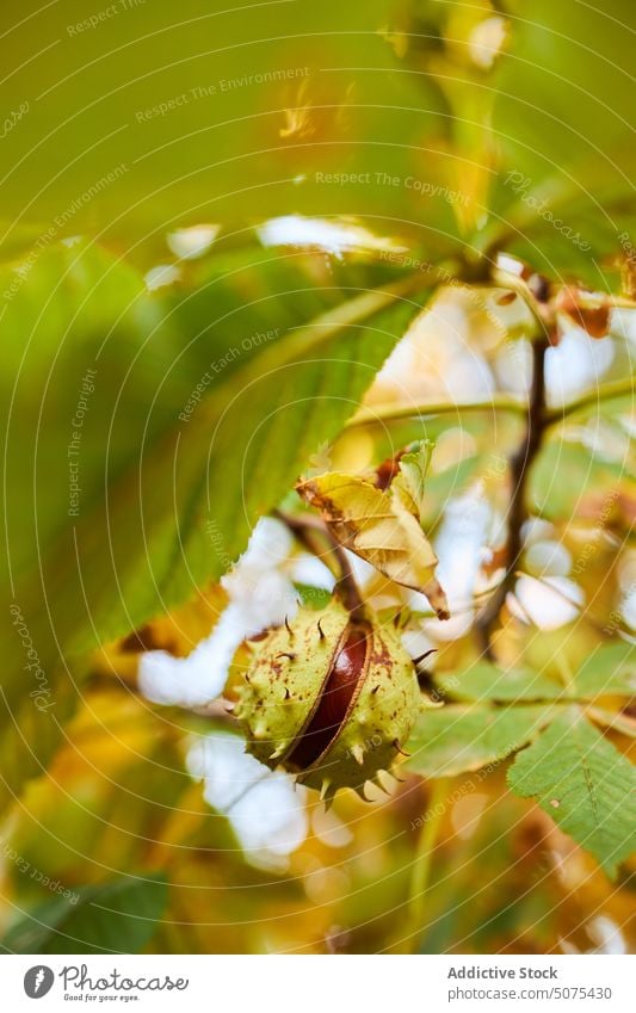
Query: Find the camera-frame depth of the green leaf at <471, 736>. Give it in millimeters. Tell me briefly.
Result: Around 403 millimeters.
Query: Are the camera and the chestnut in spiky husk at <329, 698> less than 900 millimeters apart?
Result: Yes.
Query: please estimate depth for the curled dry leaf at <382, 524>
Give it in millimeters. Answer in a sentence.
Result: It's roughly 380 millimeters from the lens.
